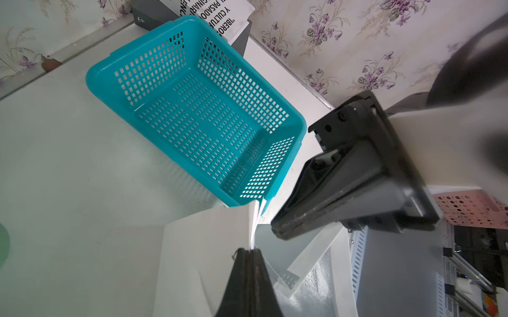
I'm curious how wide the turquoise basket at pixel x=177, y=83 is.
About 35.7 cm across.

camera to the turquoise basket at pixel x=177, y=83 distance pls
43.4 cm from the camera.

